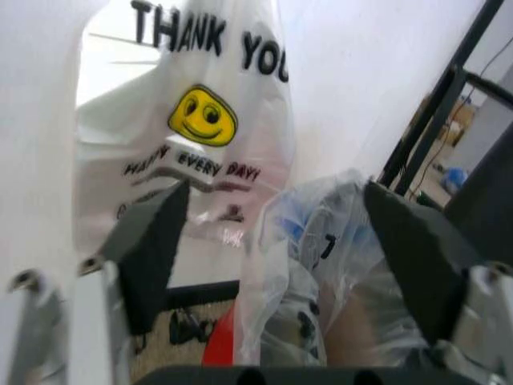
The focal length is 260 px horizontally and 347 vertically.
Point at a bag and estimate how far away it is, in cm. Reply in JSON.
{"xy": [205, 119], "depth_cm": 37.0}
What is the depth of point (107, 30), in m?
0.262
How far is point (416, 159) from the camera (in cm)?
108.0
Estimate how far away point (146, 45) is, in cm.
27.4
